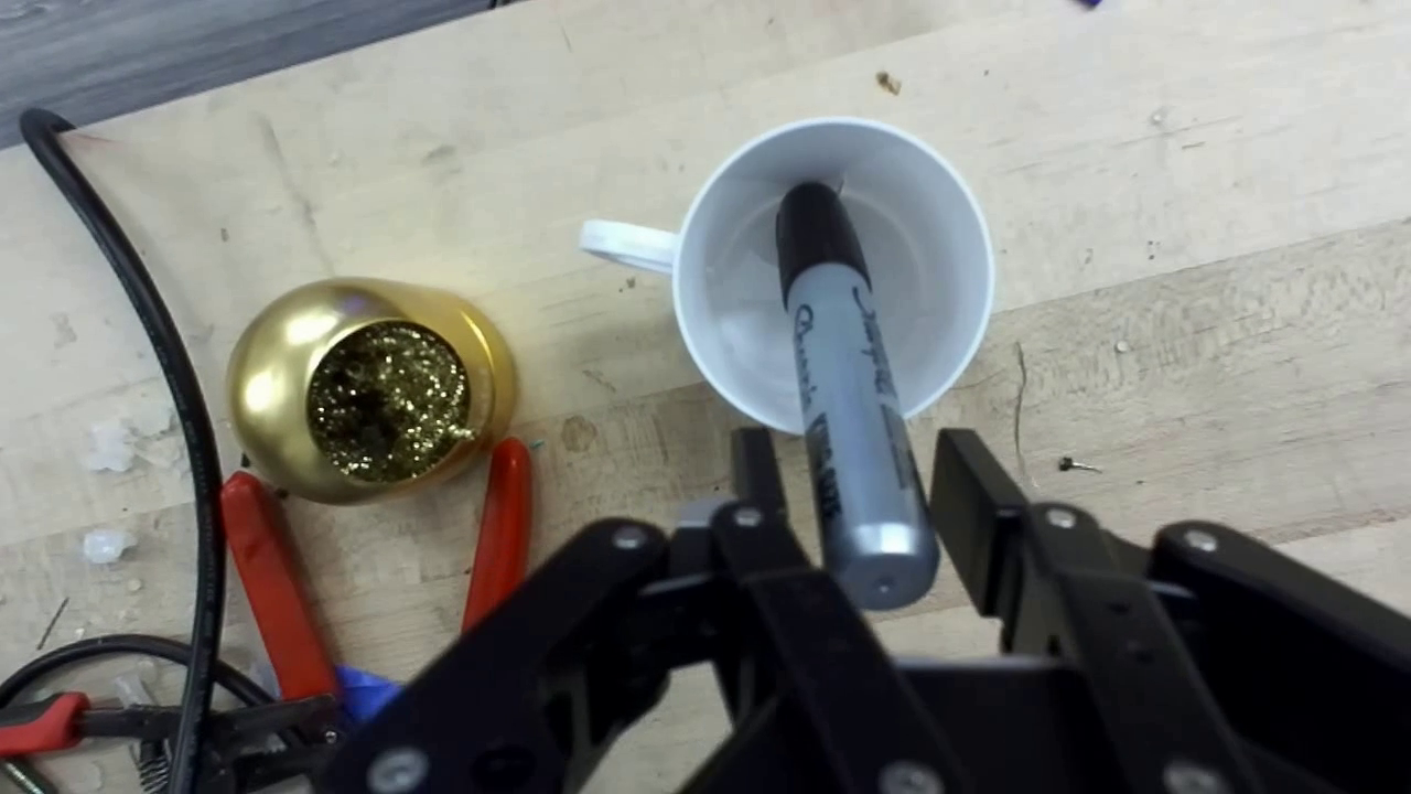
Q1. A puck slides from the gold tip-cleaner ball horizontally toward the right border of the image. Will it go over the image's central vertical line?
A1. yes

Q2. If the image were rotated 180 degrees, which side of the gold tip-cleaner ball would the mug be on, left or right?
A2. left

